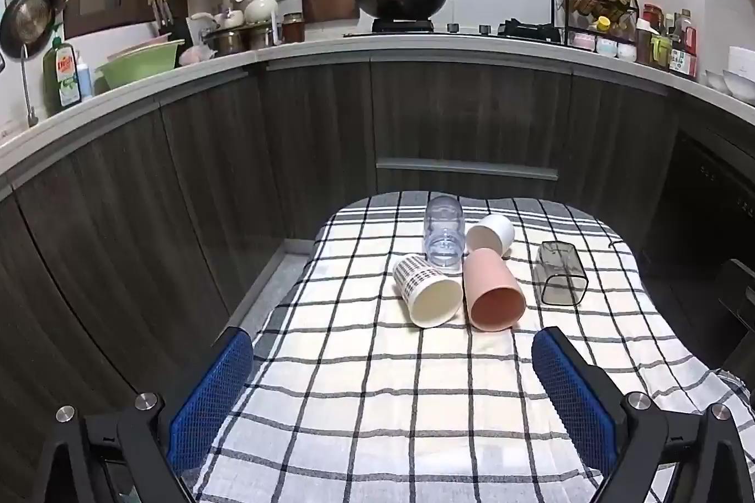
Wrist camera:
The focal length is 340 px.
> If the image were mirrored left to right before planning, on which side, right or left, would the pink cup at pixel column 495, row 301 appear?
Left.
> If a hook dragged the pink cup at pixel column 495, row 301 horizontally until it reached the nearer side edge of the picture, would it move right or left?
Right.
